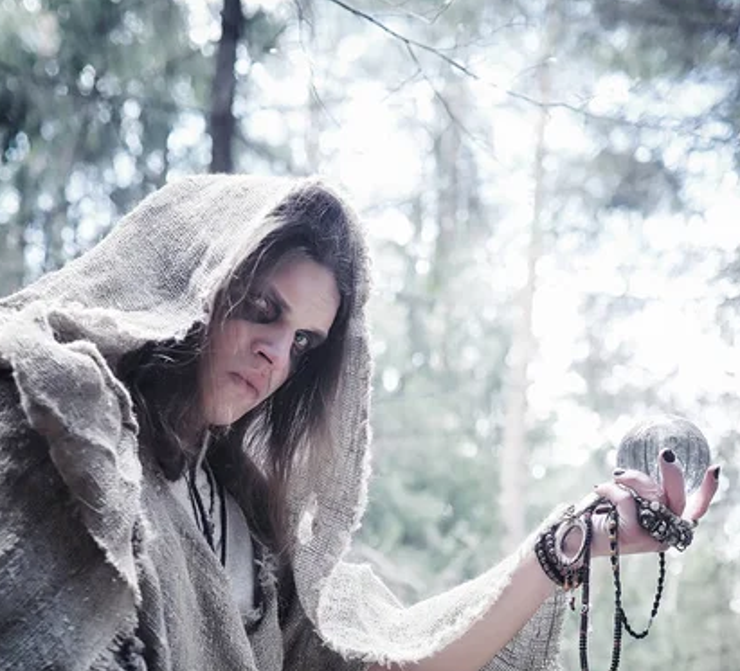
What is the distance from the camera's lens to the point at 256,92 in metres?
4.40

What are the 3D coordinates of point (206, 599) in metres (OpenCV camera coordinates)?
(-0.28, 0.45, 1.58)

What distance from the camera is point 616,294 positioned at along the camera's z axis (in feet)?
21.5

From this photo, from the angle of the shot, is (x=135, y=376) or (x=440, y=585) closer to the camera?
(x=135, y=376)

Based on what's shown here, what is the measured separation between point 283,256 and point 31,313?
0.53 meters

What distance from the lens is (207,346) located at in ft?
5.47

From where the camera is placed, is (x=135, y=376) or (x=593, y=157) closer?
(x=135, y=376)

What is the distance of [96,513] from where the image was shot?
121 cm

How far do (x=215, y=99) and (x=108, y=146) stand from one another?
0.89m

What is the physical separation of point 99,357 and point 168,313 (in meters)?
0.23

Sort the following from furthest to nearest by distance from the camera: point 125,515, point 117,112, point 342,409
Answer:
point 117,112 → point 342,409 → point 125,515

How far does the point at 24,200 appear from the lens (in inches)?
176

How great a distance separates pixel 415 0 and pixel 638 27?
7.19ft

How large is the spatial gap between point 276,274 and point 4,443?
0.64 m

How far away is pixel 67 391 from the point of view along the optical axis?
125cm

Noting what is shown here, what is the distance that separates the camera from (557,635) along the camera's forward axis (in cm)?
189

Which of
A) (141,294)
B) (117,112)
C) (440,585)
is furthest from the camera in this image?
(440,585)

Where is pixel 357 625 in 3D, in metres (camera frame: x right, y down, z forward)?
(-0.03, 0.60, 1.89)

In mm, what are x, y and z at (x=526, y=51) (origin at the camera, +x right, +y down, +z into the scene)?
(916, -1653, 5500)

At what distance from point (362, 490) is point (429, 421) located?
16.2ft

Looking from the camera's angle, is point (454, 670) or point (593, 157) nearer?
point (454, 670)

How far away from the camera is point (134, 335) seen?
1.46m

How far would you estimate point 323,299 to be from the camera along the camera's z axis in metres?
1.82
